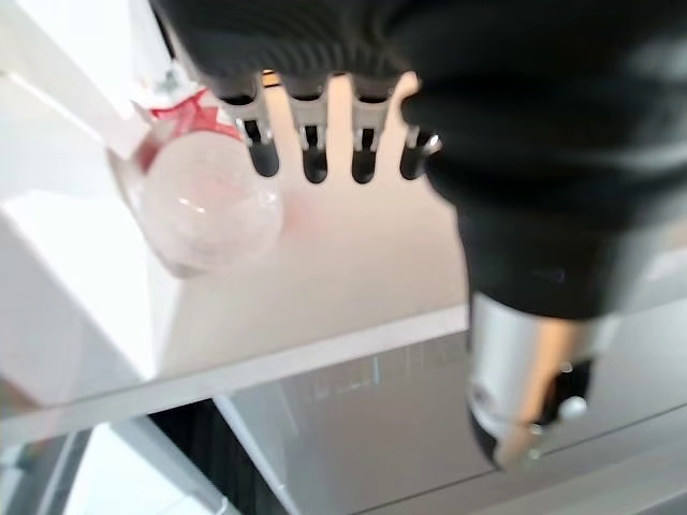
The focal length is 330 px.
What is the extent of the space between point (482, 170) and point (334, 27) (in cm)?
3.6

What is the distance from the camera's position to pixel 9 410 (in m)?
0.115

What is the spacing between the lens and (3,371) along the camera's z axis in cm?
10.6

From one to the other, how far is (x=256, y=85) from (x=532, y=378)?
0.120 m

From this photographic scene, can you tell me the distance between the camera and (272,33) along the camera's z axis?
0.064 metres

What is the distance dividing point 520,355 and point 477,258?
0.072ft

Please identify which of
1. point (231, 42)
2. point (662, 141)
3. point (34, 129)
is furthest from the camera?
point (34, 129)

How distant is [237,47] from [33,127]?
8.1 centimetres

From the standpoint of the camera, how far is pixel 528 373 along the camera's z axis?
67 millimetres

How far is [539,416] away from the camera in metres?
0.073

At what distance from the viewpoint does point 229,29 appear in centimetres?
6.5

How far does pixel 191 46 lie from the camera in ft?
0.228

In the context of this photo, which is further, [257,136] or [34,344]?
[257,136]

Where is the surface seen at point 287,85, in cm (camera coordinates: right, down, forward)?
(-2.0, -6.0, 10.7)

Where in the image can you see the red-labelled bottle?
(204, 197)

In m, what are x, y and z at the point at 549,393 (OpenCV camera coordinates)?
(0.041, 0.024, 0.069)

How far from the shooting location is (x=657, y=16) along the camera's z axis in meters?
0.038

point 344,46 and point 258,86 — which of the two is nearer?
point 344,46
